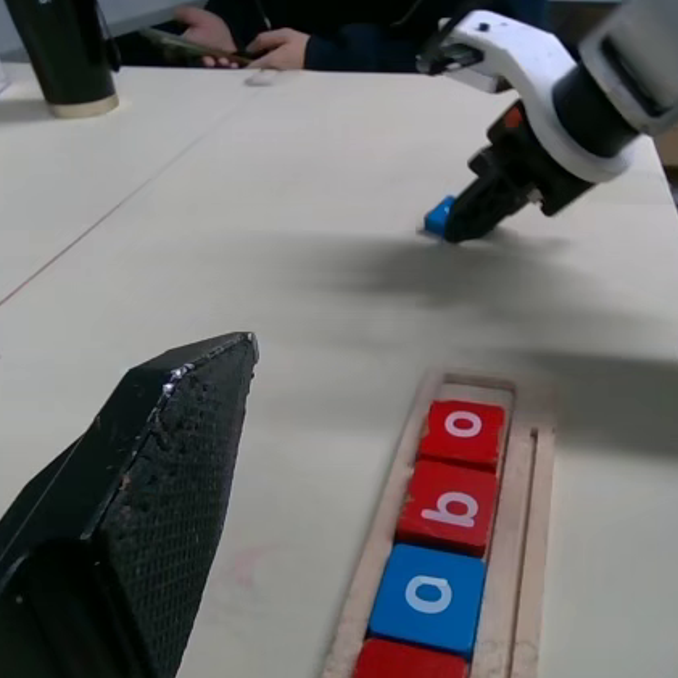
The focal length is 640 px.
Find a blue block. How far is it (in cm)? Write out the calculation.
Position in the image: (432, 590)
Edges: (380, 585), (479, 610)
Size in the image = √((479 - 380)² + (610 - 585)²) = 102 px
Actual size ≈ 3.3 cm
Depth = focal length · actual size / size in the image = 640 · 3.3 / 102 = 20.7 cm
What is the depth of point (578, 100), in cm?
31.4
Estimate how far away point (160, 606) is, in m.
0.067
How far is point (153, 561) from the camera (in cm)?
6.6
